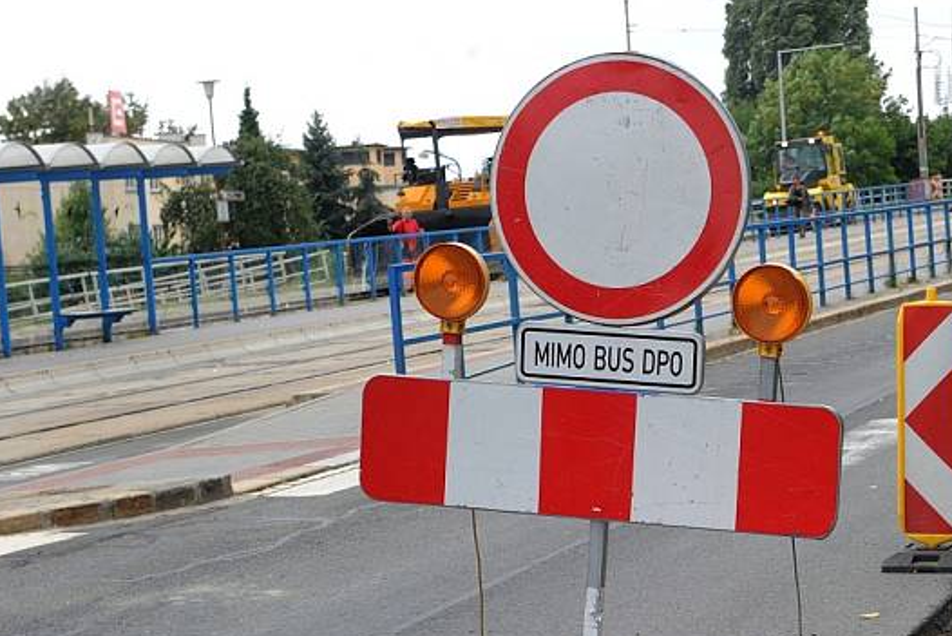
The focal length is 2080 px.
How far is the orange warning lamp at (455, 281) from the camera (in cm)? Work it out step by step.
Edges: (457, 242), (457, 332)
True span ≈ 21.3 cm
Span in the image = 332 − 242 = 90 px
Depth = focal length × true span ÷ span in the image = 2080 × 21.3 ÷ 90 = 492.3 cm
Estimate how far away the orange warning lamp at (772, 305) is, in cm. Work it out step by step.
Edges: (772, 262), (772, 346)
True span ≈ 18.9 cm
Span in the image = 346 − 262 = 84 px
Depth = focal length × true span ÷ span in the image = 2080 × 18.9 ÷ 84 = 468.0 cm
